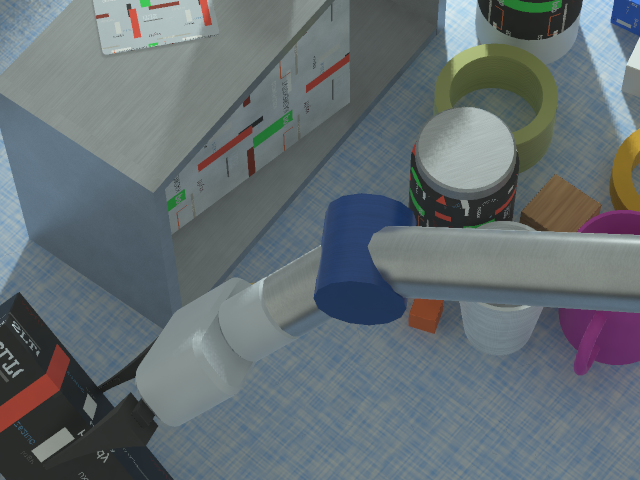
[request] What's the depth of the jar at pixel <463, 170> in this frame, in feet? Reply in plain English.
[reply] 5.3 feet or so.
[request] How long would a straight line from the jar at pixel <463, 170> to the cube at pixel <425, 314> be, in feet? Reply in plain English.
[reply] About 0.4 feet apart.
[request] Let me know the depth of the surface at <582, 254>. I need it in feet. Reply in plain English.
[reply] Somewhere near 4.2 feet.
[request] From the camera, how far is the cube at pixel <425, 314>, in feet? Reply in plain English.
[reply] Roughly 5.6 feet.
[request] At what distance from the camera does the surface at <210, 235> appear, in feet? Reply in plain English.
[reply] Roughly 5.7 feet.
[request] Compute the norm of the vector from the surface at <89, 164> to the surface at <391, 460>. I need it in feet. Reply in plain English.
[reply] The distance is about 1.1 feet.
